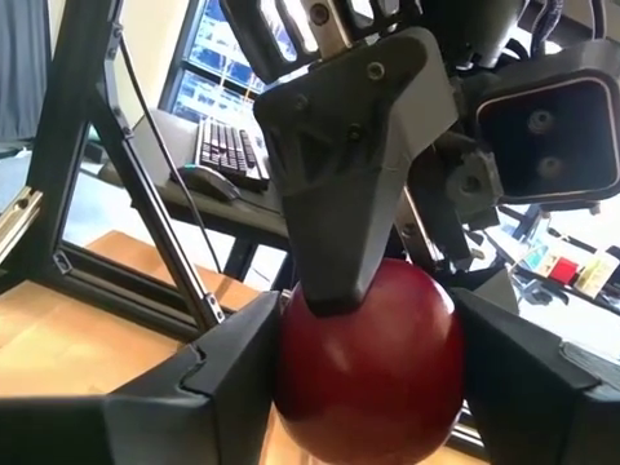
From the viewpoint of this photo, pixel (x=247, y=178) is eighty-six centimetres away.
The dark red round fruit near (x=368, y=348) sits eight centimetres from the camera.
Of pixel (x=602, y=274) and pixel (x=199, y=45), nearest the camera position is pixel (x=602, y=274).
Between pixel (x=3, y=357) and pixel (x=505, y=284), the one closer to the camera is pixel (x=505, y=284).
